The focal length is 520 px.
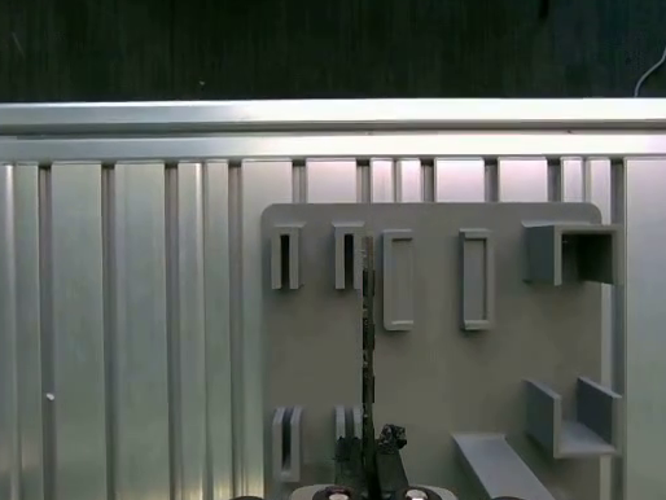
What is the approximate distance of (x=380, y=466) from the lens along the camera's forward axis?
13.6 centimetres

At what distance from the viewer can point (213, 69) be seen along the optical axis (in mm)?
1127

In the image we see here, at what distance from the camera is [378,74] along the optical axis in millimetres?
1131

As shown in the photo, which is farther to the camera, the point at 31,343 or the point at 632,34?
the point at 632,34

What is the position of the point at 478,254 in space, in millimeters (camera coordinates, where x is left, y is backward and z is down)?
(-86, -303, 3)

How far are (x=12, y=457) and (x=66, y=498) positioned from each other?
42 mm

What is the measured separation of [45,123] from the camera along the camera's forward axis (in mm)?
314

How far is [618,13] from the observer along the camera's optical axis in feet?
3.779

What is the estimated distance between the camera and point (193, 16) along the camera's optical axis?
112.8cm

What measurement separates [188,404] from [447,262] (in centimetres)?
18.3

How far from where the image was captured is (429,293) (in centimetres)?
31.3

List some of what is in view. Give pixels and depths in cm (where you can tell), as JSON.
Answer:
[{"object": "grey holder plate", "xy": [438, 380], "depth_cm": 31.4}, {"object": "ram", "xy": [368, 328]}]

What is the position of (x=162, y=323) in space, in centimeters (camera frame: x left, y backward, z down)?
(10.6, -31.8, 4.5)

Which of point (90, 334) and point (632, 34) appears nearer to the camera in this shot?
point (90, 334)

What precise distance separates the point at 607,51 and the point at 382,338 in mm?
1143

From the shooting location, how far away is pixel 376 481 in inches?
5.24

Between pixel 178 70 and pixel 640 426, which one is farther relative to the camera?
pixel 178 70

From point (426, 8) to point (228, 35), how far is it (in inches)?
17.53
